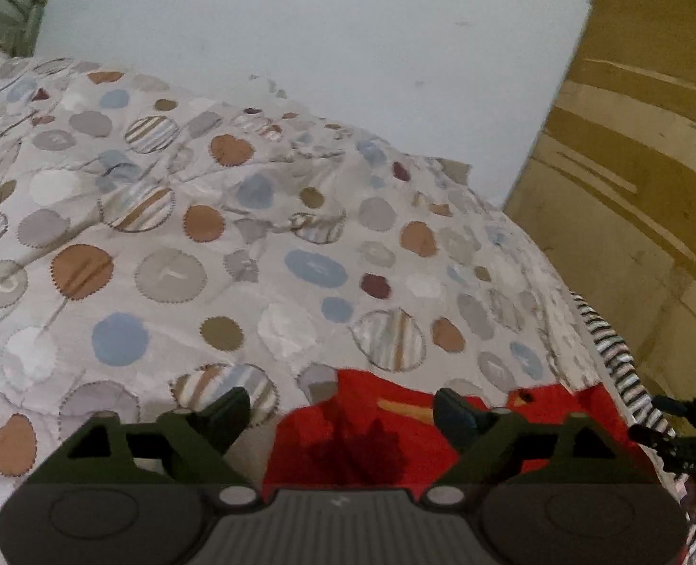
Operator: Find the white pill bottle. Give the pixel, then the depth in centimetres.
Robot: I can't see the white pill bottle here.
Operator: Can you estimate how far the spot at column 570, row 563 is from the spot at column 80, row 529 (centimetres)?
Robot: About 7.8 cm
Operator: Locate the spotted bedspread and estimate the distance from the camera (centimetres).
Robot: column 157, row 244, 31.8 cm
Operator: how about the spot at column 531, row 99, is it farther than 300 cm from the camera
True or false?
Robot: False
